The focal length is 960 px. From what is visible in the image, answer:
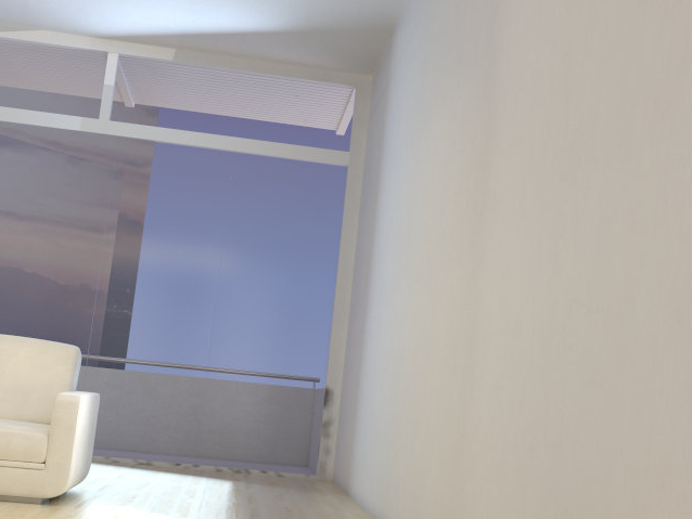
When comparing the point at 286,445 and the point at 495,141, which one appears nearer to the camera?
the point at 495,141

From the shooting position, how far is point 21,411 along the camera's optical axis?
542 centimetres

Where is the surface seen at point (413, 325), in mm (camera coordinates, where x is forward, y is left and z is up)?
(5135, -363, -354)

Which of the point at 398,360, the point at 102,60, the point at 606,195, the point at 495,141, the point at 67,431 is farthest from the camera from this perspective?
the point at 102,60

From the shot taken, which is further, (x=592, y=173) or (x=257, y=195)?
(x=257, y=195)

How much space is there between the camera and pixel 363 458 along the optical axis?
6405 mm

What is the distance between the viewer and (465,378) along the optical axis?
3839 mm

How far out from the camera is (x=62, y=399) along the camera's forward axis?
495 cm

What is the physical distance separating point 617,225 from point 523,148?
1.02 m

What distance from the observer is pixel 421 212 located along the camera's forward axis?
17.4 feet

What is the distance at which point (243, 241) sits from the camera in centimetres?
835

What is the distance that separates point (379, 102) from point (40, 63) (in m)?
3.33

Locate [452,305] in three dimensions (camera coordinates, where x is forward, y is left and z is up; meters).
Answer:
(4.24, -0.47, -0.20)

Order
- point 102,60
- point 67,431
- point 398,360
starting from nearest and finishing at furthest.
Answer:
point 67,431
point 398,360
point 102,60

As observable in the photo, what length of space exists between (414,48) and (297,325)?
295 centimetres

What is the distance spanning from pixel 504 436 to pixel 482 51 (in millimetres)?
1839

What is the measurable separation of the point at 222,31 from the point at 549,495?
607 cm

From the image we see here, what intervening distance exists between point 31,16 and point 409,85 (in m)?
3.61

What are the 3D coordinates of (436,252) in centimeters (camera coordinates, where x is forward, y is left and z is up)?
(474, -45, 3)

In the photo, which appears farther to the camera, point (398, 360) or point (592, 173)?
point (398, 360)

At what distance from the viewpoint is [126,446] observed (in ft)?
26.3

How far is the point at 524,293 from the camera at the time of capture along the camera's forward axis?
3172 millimetres

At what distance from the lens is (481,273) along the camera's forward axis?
12.4 ft
